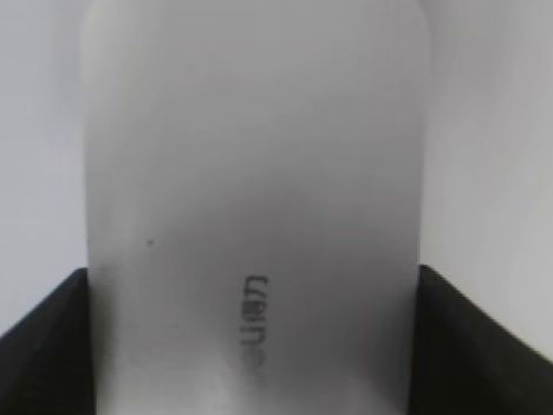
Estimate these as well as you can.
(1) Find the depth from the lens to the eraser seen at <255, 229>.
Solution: It's 101 mm away.
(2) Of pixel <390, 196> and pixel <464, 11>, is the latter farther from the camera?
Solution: Yes.
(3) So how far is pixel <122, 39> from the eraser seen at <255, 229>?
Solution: Close to 39 mm.
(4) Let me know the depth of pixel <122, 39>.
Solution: 96 mm from the camera.
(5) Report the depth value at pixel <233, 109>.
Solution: Maybe 98 mm.
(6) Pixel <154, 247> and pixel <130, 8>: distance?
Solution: Close to 41 mm.
